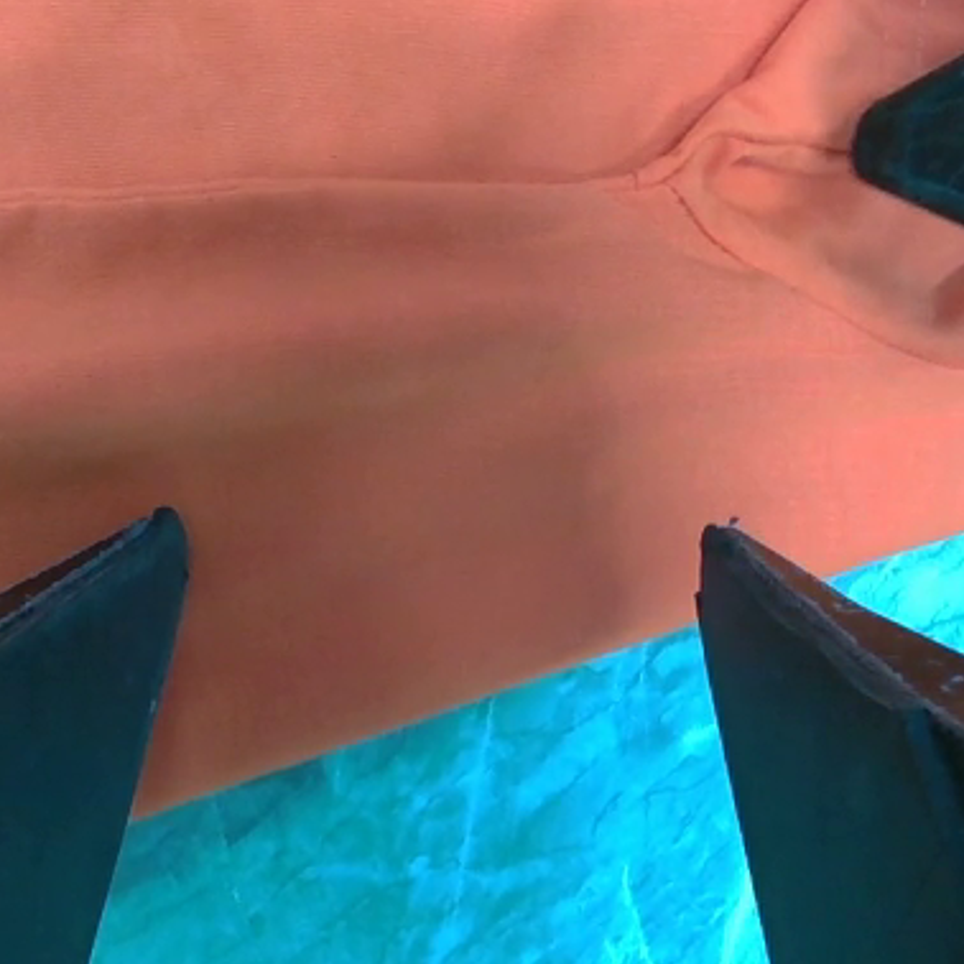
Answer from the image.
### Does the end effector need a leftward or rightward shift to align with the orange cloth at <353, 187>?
Left.

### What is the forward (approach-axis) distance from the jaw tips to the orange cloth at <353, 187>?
4.9 centimetres.

